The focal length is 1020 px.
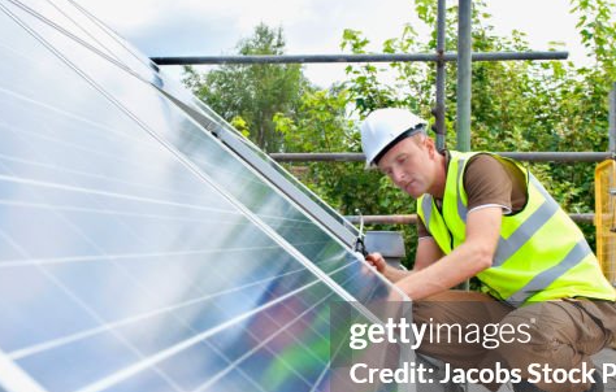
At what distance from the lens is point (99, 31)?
428 cm

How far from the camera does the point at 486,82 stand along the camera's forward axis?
46.9 ft

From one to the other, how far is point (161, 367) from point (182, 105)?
339 centimetres

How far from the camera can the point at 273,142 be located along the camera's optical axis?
1505 inches

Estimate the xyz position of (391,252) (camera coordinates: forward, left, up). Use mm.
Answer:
(4823, -388, -265)

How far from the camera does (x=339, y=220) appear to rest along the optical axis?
4712mm

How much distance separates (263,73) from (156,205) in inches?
1525

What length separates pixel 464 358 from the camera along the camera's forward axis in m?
5.02

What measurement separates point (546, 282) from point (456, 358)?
616mm

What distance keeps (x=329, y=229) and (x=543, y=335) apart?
121cm

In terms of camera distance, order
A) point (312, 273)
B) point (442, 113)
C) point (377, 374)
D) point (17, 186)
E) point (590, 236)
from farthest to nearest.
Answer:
point (590, 236) > point (442, 113) > point (312, 273) > point (377, 374) > point (17, 186)

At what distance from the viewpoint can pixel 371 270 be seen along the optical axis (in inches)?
129

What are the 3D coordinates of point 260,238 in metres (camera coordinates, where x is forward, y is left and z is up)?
(2.14, 0.10, -0.09)

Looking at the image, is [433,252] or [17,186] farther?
[433,252]

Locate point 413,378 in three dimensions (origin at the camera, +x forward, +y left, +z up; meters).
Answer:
(2.06, -0.21, -0.36)

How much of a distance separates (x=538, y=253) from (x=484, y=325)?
0.48 meters

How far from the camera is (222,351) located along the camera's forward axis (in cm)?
116

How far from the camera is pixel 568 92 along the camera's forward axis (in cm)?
1569

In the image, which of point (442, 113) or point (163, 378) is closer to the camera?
point (163, 378)

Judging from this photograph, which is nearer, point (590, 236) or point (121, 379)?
point (121, 379)

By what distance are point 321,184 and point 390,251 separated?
21.3 feet

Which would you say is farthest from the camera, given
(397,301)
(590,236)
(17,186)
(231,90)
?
(231,90)

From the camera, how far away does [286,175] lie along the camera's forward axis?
487 cm
